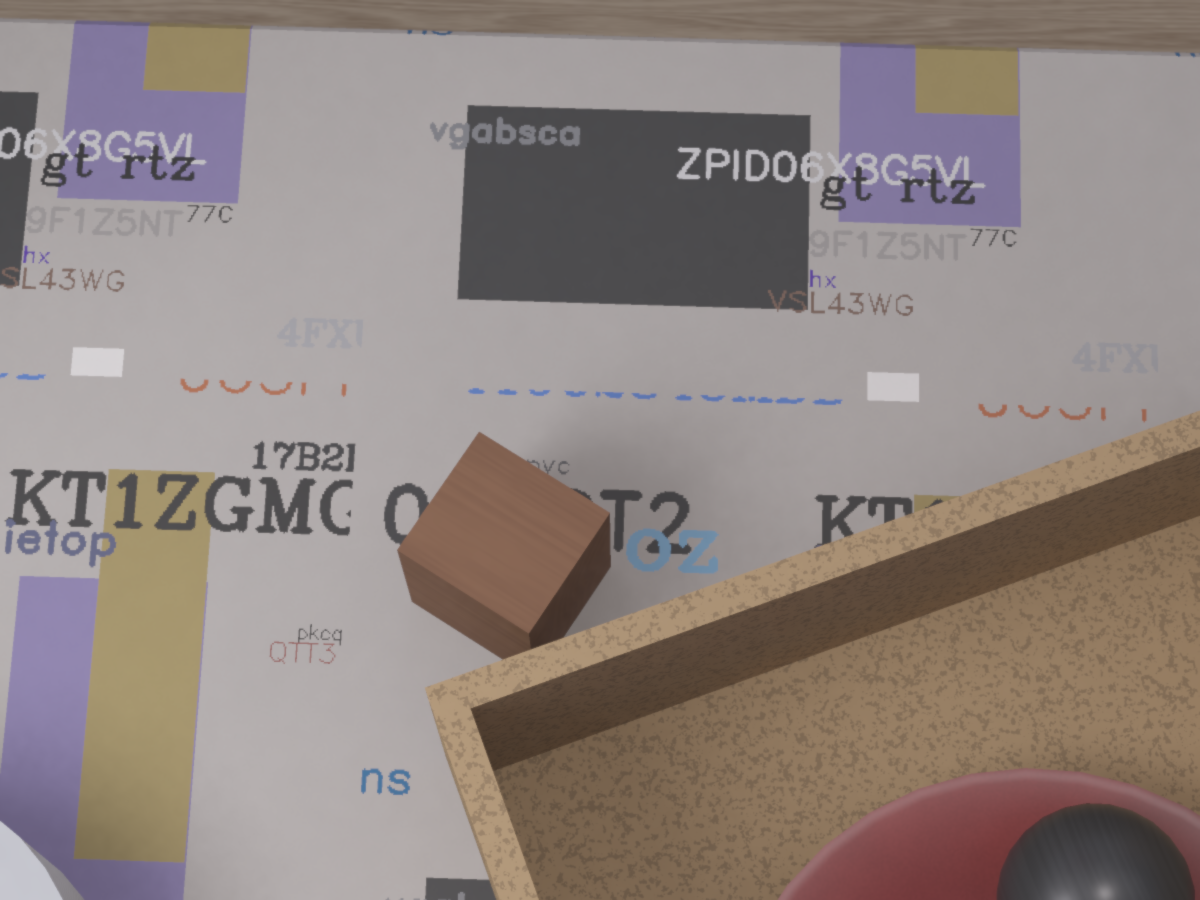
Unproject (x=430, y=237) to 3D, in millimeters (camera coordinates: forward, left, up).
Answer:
(707, 42, 52)

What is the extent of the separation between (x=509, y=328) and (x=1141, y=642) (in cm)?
16.9

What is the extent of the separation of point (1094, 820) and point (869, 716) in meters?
0.070

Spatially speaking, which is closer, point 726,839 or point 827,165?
point 726,839

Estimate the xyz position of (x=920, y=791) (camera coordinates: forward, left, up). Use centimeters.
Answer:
(64.3, -7.2, -7.7)

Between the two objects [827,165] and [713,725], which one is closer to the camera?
[713,725]

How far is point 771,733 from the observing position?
66.6 centimetres

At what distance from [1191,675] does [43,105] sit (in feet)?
1.032

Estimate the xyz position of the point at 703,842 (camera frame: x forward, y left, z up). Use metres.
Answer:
(0.659, -0.024, -0.090)

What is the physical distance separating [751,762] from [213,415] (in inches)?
6.09

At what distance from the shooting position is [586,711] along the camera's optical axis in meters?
0.640

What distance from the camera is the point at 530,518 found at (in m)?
0.637

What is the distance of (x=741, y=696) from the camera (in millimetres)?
669

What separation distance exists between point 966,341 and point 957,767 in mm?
106

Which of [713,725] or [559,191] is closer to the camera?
[713,725]

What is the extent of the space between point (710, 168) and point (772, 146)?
0.054 feet

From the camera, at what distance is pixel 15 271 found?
2.314 ft

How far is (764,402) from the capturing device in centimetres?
69.4

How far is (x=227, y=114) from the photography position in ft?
2.353

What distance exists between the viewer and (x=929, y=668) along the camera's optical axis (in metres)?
0.671

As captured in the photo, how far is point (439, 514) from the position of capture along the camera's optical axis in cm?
63.7
